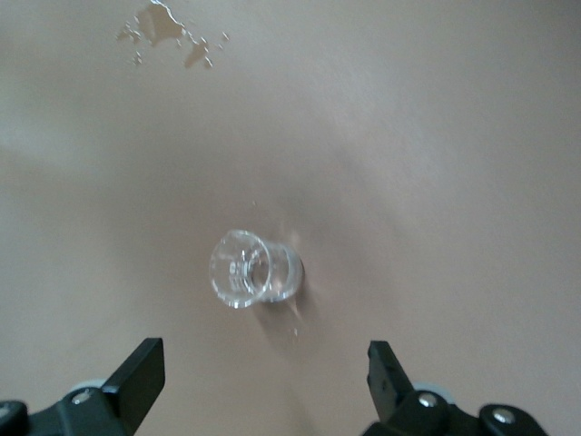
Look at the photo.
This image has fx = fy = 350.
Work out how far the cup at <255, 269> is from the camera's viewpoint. Approx. 28.7 centimetres.
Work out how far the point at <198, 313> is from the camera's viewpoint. Approx. 30.8 centimetres.
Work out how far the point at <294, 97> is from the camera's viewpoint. Approx. 30.7 centimetres.
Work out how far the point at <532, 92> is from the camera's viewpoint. Approx. 23.4 centimetres.
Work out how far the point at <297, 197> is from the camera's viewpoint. Approx. 28.9 centimetres.
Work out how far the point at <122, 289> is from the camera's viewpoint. Approx. 34.8 centimetres.
